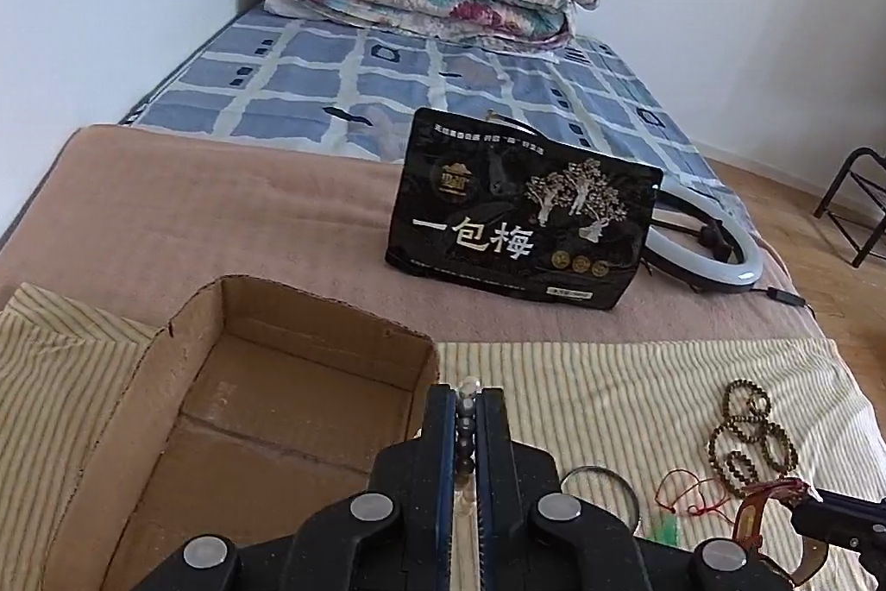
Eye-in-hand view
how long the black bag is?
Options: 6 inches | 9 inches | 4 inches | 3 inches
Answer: 9 inches
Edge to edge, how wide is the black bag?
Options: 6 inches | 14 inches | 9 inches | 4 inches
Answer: 6 inches
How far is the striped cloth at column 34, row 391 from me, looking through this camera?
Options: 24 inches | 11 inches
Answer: 11 inches
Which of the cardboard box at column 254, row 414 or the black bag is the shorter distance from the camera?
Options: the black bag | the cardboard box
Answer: the cardboard box
